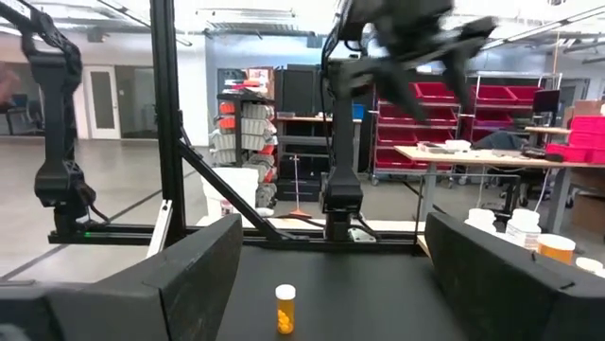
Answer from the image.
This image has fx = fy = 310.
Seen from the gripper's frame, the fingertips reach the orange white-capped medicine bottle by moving 36mm left, 243mm down and 238mm forward.
